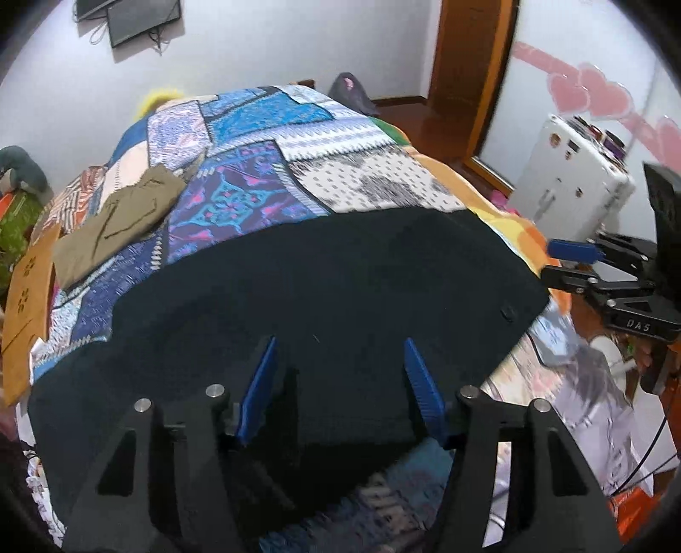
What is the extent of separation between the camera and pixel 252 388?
0.234 feet

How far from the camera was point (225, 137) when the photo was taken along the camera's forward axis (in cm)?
49.0

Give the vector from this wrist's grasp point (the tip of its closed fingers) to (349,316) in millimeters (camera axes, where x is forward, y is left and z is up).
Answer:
(43, -5, 7)

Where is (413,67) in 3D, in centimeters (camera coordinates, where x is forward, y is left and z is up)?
(169.0, -62.2, 180.9)

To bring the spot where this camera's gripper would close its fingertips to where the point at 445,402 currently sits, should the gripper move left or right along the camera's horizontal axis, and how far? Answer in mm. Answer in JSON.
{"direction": "right", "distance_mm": 30}

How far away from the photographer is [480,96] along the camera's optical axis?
137.6 cm

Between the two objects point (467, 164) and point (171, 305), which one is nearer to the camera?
point (171, 305)

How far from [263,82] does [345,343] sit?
1.754 metres

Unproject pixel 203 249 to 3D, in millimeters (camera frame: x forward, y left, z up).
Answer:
(226, 133, 24)

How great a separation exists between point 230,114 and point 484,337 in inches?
28.64

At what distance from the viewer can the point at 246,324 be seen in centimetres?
17.1

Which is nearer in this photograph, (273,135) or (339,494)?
(339,494)

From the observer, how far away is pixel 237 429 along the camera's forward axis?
5.7 cm

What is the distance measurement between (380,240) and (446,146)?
1.732 m

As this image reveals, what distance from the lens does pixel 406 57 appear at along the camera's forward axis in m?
1.574

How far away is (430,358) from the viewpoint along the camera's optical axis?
88mm

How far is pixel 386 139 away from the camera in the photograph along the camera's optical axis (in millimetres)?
474

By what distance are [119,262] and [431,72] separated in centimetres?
249.7

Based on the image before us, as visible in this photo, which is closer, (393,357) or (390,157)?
(393,357)

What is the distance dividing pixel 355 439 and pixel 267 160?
40.7 centimetres

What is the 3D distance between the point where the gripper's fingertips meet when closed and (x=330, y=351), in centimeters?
3.1

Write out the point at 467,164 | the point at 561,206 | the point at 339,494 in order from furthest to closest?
1. the point at 467,164
2. the point at 561,206
3. the point at 339,494

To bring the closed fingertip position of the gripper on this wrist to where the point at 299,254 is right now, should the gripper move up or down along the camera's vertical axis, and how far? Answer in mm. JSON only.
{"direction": "up", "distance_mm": 51}

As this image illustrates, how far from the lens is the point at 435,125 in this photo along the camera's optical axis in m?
1.752

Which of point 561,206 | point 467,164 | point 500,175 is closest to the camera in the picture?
point 561,206

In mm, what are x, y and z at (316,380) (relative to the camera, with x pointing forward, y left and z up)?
(145, 15, -62)

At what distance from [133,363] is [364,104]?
1.783 metres
